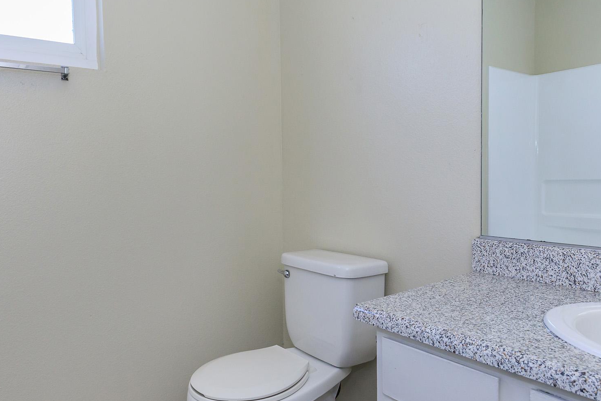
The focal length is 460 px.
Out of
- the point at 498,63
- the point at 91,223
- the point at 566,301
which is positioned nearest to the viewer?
the point at 566,301

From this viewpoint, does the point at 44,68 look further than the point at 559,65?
Yes

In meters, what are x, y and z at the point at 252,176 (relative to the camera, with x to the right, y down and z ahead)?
(-0.23, -0.11, 2.10)

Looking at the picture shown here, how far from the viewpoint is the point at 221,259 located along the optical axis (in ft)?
6.60

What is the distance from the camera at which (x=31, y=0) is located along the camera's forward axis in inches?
61.4

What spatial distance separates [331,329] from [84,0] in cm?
152

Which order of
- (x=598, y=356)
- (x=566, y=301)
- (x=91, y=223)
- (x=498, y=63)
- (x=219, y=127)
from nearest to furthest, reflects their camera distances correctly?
(x=598, y=356), (x=566, y=301), (x=498, y=63), (x=91, y=223), (x=219, y=127)

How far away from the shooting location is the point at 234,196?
80.3 inches

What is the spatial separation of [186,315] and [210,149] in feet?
2.33

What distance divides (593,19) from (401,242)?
0.86 meters

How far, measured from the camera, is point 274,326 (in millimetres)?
2229

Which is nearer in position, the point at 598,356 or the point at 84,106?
the point at 598,356

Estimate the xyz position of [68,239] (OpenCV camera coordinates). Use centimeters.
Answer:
(-84, 14, 159)

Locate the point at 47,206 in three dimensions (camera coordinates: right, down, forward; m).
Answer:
(-0.89, 0.02, 1.55)

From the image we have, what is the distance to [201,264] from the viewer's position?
195cm

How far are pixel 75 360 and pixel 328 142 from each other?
1.28 m

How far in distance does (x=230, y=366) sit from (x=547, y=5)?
1.47 metres

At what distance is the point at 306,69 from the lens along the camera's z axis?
2029 millimetres

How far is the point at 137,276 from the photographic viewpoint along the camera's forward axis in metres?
1.76

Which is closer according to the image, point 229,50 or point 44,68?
point 44,68

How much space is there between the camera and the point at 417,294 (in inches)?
47.0

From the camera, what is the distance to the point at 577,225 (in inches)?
49.1

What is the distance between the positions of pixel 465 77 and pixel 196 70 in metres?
1.06
